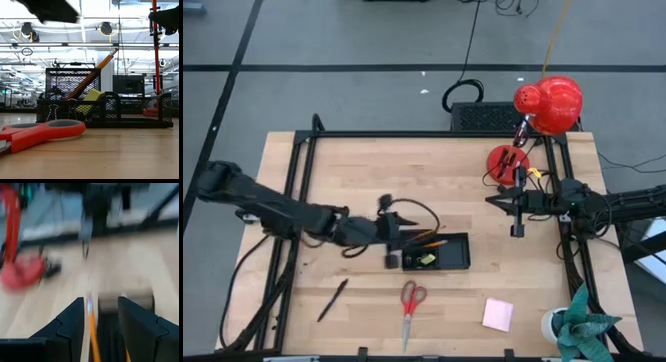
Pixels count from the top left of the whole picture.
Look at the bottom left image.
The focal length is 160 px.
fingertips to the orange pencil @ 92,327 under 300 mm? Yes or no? yes
